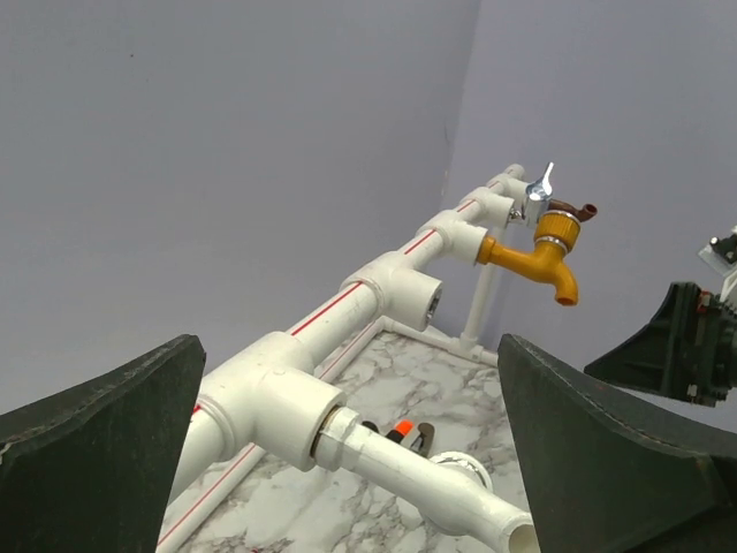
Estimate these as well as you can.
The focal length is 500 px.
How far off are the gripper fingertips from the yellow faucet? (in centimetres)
34.0 centimeters

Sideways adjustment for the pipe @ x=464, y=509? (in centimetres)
right: 4.2 centimeters

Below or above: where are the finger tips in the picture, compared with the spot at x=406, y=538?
above

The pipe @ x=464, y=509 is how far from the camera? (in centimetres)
19.0 centimeters

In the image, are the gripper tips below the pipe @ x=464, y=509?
no

